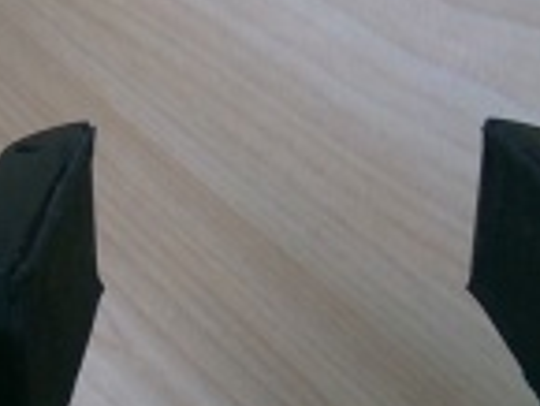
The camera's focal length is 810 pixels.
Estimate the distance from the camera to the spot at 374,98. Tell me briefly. 18.8cm from the camera.
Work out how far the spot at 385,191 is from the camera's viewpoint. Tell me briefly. About 18.1cm.
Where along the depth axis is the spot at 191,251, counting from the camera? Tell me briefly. I'd say 18.4cm.
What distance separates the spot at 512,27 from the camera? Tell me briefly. Around 18.8cm.
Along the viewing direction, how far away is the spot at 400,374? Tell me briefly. The spot at 400,374 sits about 17.0cm away.
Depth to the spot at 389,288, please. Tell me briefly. 17.5cm from the camera.
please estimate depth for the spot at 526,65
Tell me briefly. The camera is 18.5cm from the spot at 526,65.
